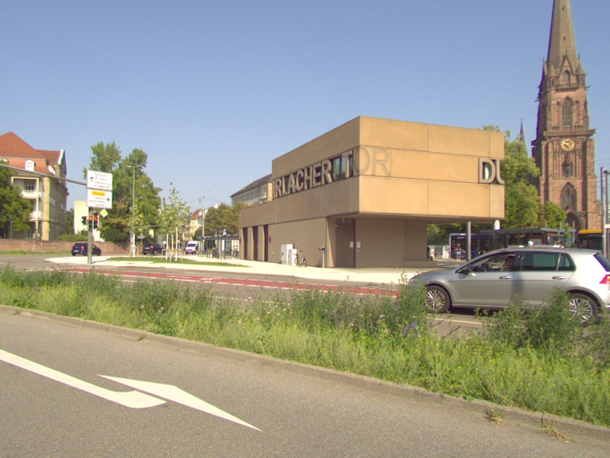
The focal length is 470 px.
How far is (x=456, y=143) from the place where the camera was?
25718 mm

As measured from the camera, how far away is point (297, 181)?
101 feet

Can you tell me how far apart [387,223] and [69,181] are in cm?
2003

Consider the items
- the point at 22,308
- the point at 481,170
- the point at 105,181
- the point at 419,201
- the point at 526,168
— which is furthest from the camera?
the point at 526,168

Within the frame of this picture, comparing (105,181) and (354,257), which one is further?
(105,181)

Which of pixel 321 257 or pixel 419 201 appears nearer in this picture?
pixel 419 201

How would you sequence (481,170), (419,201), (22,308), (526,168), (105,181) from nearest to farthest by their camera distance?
(22,308)
(419,201)
(481,170)
(105,181)
(526,168)

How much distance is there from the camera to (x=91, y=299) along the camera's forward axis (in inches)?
327

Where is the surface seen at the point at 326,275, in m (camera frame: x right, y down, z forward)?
(1.03, 2.18, 22.83)

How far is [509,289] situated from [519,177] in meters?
74.9

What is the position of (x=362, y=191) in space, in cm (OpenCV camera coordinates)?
(280, -176, 2334)

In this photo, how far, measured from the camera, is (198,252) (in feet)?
244

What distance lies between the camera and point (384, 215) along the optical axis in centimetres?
2371

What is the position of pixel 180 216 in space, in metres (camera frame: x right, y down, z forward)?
(-9.43, -0.90, 34.85)

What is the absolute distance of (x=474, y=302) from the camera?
1015cm

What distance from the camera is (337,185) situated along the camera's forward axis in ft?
83.0

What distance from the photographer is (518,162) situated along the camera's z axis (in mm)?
74462

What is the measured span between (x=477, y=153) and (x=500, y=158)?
1475mm

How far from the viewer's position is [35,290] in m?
9.78

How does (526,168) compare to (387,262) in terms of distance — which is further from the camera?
(526,168)

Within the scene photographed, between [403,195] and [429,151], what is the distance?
2.76m

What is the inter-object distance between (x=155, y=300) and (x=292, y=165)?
24346 millimetres

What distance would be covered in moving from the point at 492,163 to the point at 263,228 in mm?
17252
